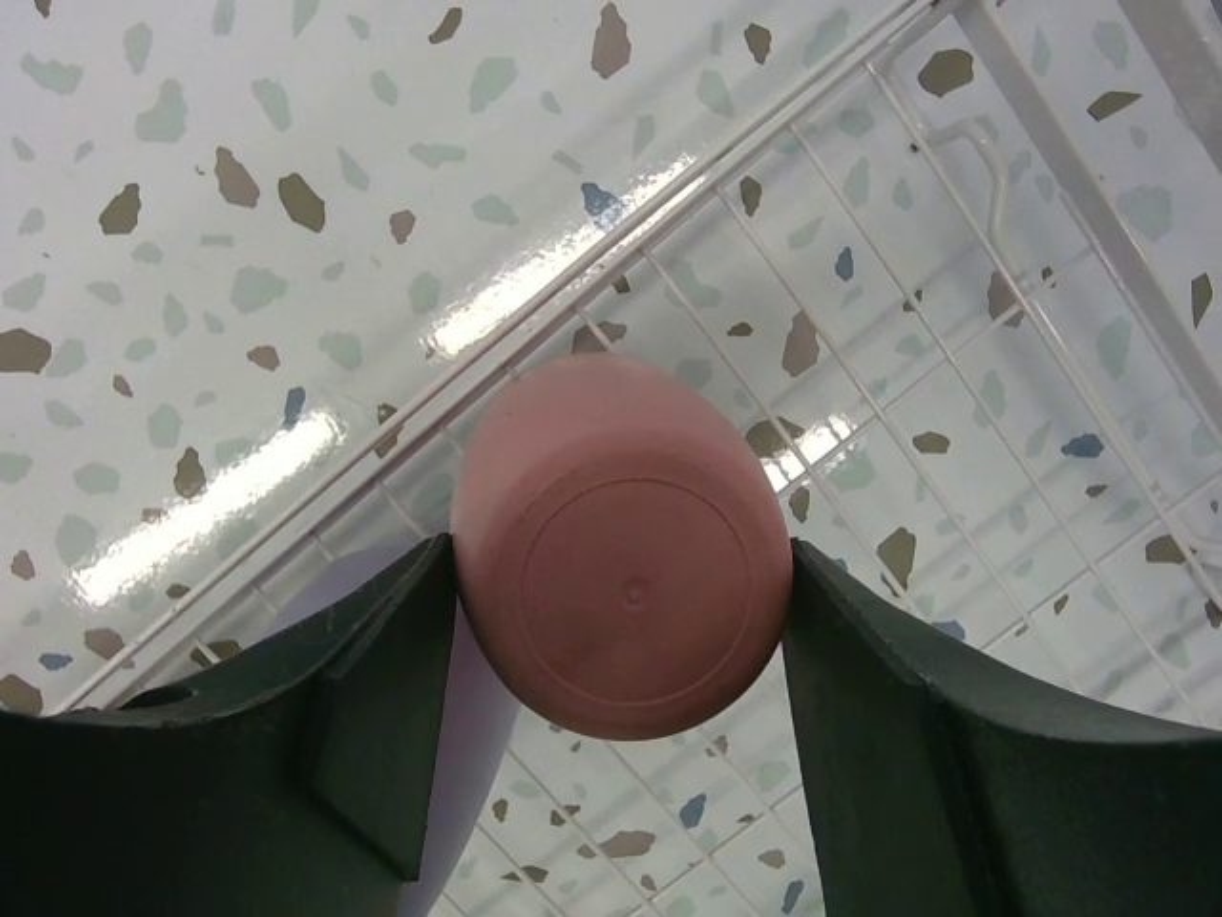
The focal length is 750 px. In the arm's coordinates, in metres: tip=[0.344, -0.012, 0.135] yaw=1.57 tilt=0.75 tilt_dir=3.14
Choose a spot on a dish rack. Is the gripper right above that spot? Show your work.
Dish rack: pixel (1072, 558)
Spot straight below the gripper: (619, 560)
Offset right in the image ≈ 0.173 m
Offset up in the image ≈ -0.032 m
Image right, in the arm's axes = (cos(yaw), sin(yaw)) = (cos(1.57), sin(1.57)) = (0.001, 1.000)
Image up, in the arm's axes = (-sin(yaw), cos(yaw)) = (-1.000, 0.001)
Move = offset right × image right + offset up × image up = 0.173 × (0.001, 1.000) + (-0.032) × (-1.000, 0.001) = (0.032, 0.173) m
New position = tip + move = (0.344, -0.012) + (0.032, 0.173) = (0.376, 0.161) m
Length of the move = √(0.032² + 0.173²) = 0.176 m
Lined up (within 0.02 m)? 0.176 ≥ 0.02, so no
